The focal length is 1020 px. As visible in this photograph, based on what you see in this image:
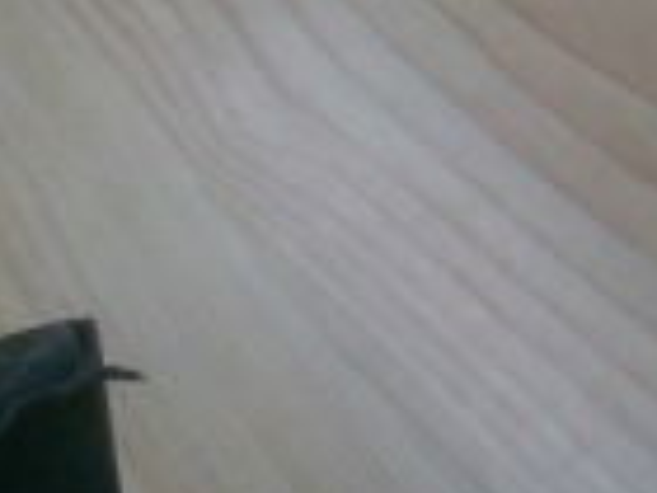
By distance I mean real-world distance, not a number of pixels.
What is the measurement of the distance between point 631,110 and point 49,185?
8.9 cm

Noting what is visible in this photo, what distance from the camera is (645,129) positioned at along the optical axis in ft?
0.520

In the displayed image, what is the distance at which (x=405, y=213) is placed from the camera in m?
0.154

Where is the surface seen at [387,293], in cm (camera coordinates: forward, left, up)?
(14.9, -0.9, -0.7)

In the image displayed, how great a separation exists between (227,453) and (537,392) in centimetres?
4.3

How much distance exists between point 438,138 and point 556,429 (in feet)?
0.160

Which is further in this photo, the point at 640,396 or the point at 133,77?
the point at 133,77

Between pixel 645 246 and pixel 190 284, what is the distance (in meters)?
0.067

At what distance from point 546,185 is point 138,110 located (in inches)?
2.45

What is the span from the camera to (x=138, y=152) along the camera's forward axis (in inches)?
6.26

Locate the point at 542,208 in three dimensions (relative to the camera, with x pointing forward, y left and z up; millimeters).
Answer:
(153, -33, 6)

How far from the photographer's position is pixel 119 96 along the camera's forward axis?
0.535ft

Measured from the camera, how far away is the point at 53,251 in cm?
15.3

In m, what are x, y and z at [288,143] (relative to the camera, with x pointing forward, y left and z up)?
(0.159, 0.005, 0.015)

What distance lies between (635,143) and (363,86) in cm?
4.4

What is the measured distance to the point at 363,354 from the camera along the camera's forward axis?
5.71 inches

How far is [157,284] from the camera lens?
15.0 centimetres

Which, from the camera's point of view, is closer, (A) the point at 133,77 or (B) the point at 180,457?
(B) the point at 180,457

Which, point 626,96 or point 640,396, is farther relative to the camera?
point 626,96

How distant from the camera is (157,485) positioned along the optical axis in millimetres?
139

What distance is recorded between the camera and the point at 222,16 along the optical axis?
0.554 ft
